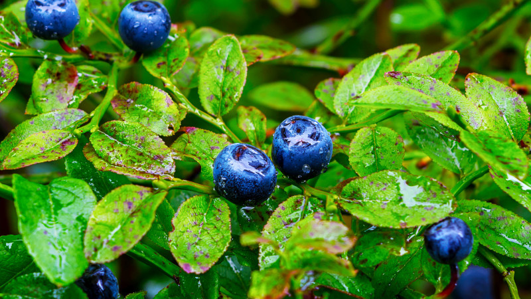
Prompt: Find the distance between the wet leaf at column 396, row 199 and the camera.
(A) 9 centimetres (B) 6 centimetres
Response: A

